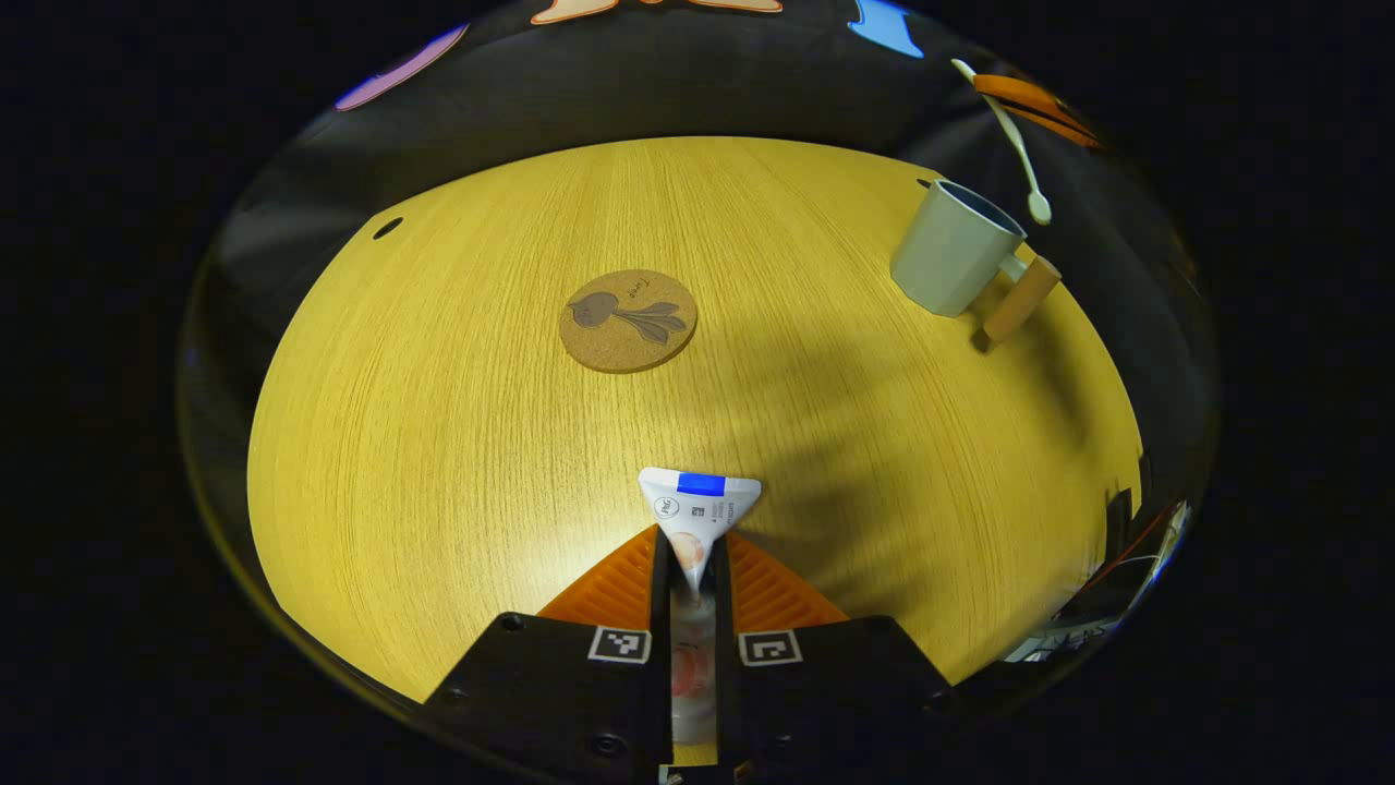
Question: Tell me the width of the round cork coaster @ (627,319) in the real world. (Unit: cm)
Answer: 8.5 cm

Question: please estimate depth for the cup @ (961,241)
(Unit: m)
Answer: 0.160 m

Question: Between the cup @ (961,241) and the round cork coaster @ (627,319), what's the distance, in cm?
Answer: 23.2 cm

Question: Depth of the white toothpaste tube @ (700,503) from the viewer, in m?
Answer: 0.128 m

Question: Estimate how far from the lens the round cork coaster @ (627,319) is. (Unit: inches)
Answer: 7.9 in

